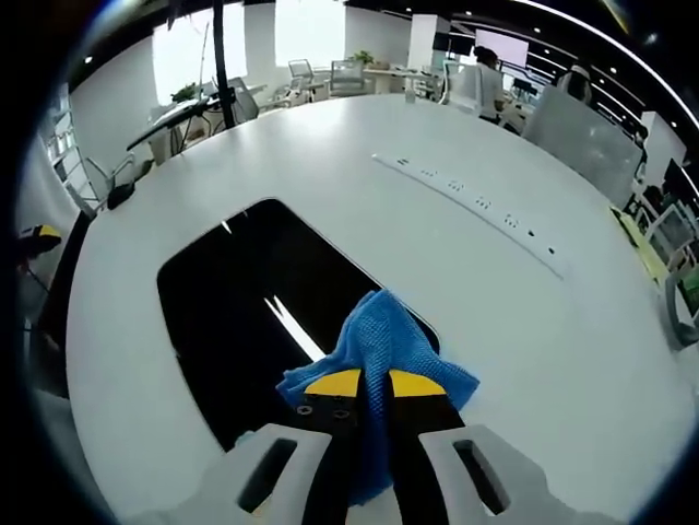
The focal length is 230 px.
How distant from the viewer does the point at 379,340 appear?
119 mm

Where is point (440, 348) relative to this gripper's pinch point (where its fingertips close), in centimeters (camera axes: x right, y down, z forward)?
(4.4, 0.0, 1.7)

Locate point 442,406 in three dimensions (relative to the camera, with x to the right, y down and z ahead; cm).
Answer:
(3.3, 5.5, 7.5)

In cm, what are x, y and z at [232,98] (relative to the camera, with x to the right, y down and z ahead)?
(-44.2, -57.8, 54.1)

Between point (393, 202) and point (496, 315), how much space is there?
0.16 metres

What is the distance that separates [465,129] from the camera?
0.48 metres

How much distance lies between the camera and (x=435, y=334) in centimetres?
14.5

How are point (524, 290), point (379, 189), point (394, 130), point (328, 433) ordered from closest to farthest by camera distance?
point (328, 433) → point (524, 290) → point (379, 189) → point (394, 130)

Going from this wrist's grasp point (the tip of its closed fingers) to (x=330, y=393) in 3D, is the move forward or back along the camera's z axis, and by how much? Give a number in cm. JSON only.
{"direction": "back", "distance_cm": 4.3}

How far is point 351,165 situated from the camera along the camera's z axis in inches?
11.76

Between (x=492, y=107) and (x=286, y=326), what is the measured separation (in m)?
2.16

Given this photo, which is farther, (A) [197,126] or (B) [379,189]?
(A) [197,126]

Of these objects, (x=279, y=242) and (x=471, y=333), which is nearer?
(x=471, y=333)

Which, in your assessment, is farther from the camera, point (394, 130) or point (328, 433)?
point (394, 130)

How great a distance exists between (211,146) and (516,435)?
68.4 centimetres

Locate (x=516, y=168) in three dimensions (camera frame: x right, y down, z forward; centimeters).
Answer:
(30.9, -19.4, 35.0)

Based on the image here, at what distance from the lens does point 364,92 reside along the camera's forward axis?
8.308 feet

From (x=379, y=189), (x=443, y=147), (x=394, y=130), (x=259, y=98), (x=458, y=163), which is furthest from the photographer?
(x=259, y=98)

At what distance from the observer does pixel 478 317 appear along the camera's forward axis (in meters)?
0.16

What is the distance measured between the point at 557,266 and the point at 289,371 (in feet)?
0.94

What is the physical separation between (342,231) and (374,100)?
70.2 cm

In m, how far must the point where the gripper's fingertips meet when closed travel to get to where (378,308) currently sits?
0.03

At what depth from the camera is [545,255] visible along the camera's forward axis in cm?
20.4

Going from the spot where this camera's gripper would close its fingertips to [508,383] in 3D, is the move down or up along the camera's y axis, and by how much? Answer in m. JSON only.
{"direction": "down", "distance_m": 0.028}

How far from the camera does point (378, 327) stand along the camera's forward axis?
0.406 feet

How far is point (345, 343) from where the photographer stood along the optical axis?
0.397ft

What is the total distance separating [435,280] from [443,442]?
13.9 cm
